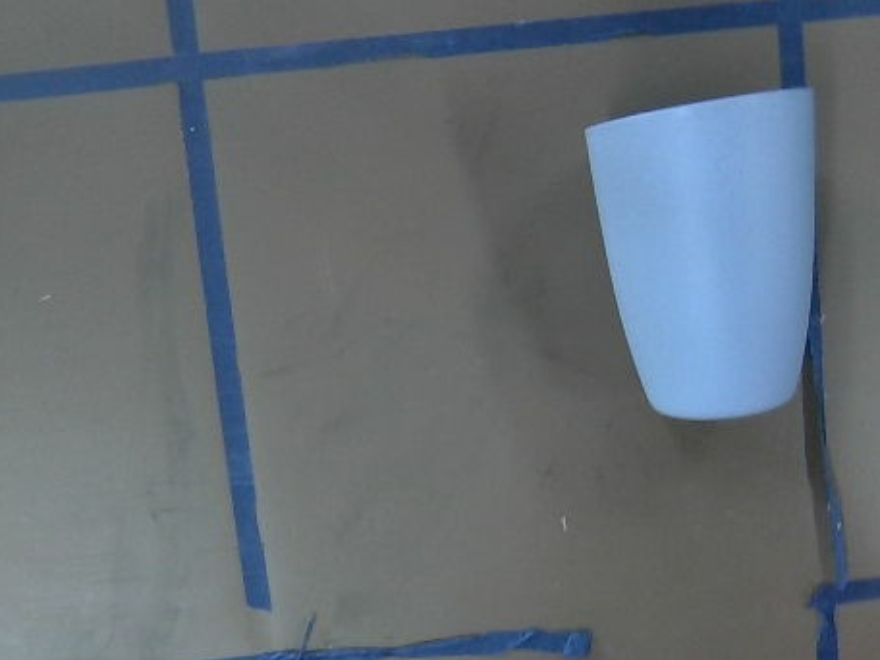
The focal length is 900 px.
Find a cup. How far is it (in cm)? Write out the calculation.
Position in the image: (707, 184)
Endpoints: (697, 102), (749, 414)
Size in the image = sqrt((749 - 697)**2 + (414 - 102)**2) = 316 px
True size ~ 10.6 cm
Distance from the camera = focal length * true size / size in the image = 900 * 10.6 / 316 = 30.2 cm
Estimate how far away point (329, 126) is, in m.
0.348
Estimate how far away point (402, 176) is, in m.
0.352
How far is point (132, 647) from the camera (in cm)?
36.7
